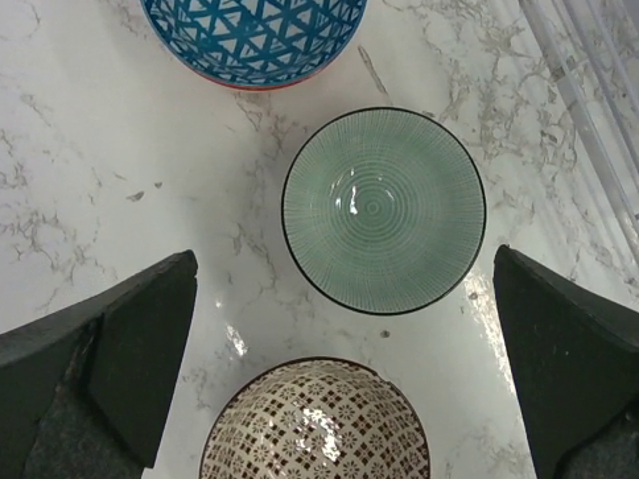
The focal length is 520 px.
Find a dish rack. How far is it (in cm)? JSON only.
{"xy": [613, 28], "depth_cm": 37.5}
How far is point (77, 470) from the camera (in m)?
0.085
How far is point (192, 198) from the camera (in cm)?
32.2
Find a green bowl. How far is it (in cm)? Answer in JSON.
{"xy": [384, 206], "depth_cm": 32.5}
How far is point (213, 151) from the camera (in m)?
0.327
